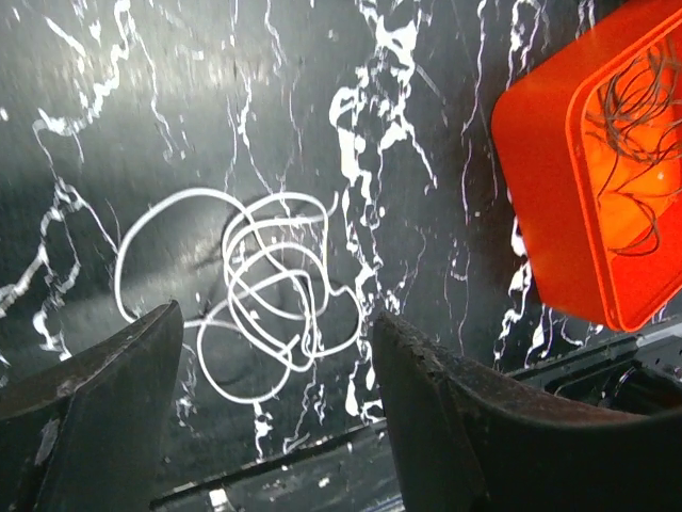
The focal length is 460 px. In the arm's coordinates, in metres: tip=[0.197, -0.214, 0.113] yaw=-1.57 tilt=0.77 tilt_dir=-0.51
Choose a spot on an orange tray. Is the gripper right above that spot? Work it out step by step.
Orange tray: pixel (610, 290)
Going straight down, the gripper lands at: (192, 256)
Gap right in the image ≈ 0.258 m
Gap up in the image ≈ -0.034 m
Image right, in the arm's axes = (cos(yaw), sin(yaw)) = (cos(-1.57), sin(-1.57)) = (0.001, -1.000)
Image up, in the arm's axes = (-sin(yaw), cos(yaw)) = (1.000, 0.001)
Move = gap right × image right + gap up × image up = 0.258 × (0.001, -1.000) + (-0.034) × (1.000, 0.001) = (-0.034, -0.258) m
New position = tip + move = (0.197, -0.214) + (-0.034, -0.258) = (0.163, -0.472) m
Distance to move = √((-0.034)² + (-0.258)²) = 0.260 m
Lined up (within 0.02 m)? 0.260 ≥ 0.02, so no
